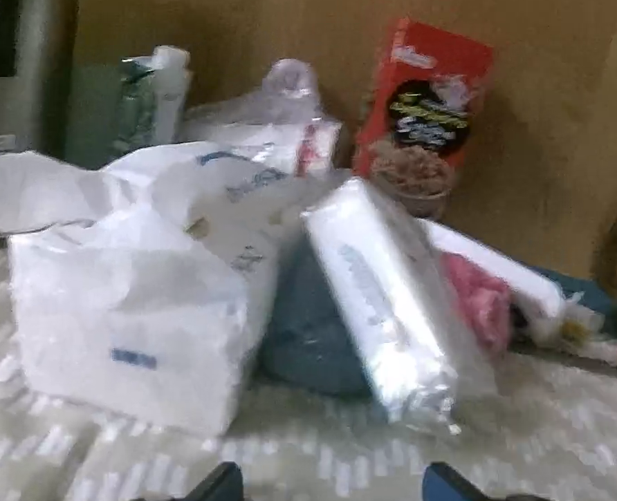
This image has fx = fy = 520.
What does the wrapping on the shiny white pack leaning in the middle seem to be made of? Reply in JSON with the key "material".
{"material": "plastic"}
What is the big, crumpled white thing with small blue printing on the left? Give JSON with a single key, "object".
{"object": "bag"}
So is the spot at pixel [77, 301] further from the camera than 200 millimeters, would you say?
no
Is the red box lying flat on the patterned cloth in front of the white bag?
No, it's upright at the back.
